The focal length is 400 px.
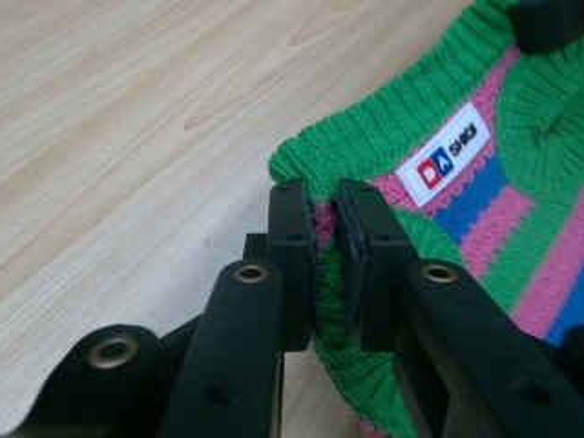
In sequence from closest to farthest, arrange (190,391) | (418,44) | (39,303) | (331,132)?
(190,391), (331,132), (39,303), (418,44)

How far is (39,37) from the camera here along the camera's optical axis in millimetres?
214

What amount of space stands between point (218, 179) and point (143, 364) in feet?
0.399

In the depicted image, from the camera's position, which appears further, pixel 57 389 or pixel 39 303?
pixel 39 303

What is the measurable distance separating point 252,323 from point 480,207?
10.8 centimetres

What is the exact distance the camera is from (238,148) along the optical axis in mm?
180

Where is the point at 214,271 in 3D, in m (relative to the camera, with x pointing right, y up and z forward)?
(-0.030, -0.020, 0.153)

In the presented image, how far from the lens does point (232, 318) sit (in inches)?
2.52

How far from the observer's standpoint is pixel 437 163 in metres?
0.121

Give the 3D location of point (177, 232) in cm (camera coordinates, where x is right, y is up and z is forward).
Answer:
(-4.6, -0.6, 16.0)

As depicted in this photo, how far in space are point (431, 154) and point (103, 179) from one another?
0.444ft

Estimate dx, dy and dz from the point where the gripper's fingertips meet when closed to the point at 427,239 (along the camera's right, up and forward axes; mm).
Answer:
(29, 0, 3)

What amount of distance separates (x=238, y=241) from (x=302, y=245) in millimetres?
83

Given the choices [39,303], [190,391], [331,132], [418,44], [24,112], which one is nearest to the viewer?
[190,391]

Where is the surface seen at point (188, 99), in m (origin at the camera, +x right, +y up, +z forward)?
(-0.051, 0.059, 0.194)

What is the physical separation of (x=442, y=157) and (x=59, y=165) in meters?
0.160

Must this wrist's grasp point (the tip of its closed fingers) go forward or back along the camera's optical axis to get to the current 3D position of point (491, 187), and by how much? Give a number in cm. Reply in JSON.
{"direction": "forward", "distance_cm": 3.1}

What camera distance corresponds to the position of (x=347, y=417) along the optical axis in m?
0.130

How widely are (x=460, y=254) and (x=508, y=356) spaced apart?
3.15 inches

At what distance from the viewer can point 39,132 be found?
18.4 cm

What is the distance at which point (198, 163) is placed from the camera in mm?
176

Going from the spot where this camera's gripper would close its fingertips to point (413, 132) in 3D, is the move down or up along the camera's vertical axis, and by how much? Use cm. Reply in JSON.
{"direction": "up", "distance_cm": 3.2}

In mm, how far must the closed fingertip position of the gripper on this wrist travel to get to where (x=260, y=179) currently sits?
69

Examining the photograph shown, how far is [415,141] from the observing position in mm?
116

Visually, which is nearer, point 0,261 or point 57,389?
point 57,389

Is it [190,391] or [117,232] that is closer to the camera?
[190,391]

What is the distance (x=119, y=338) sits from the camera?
2.46 inches
